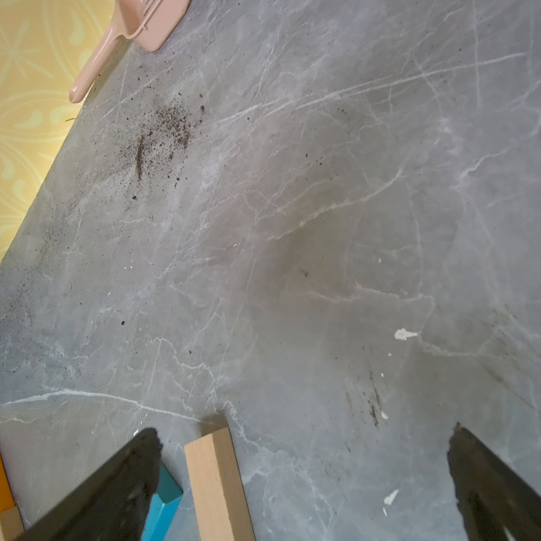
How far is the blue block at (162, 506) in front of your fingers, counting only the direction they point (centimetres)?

The along-axis distance from the fingertips to the blue block at (162, 506) works out to 4.5 cm.

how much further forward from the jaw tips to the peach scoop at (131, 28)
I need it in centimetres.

To be level with the peach scoop at (131, 28), the gripper must still advance 29.4 cm.

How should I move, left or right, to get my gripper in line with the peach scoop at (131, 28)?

Horizontally, the peach scoop at (131, 28) is offset from the gripper to the left.

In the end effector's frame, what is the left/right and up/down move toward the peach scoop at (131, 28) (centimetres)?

To line the gripper up with the peach scoop at (131, 28) in its own frame, it should move 16.3 cm left and 15.3 cm up.

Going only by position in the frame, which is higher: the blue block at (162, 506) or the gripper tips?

In the frame, the gripper tips appear higher than the blue block at (162, 506).

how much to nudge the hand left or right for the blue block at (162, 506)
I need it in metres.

The lateral shift required before the jaws line up with the blue block at (162, 506) is 0.086 m left.

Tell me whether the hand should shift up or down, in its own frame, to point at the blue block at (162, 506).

To aim directly at the blue block at (162, 506), the end effector must shift, in its own frame, down.

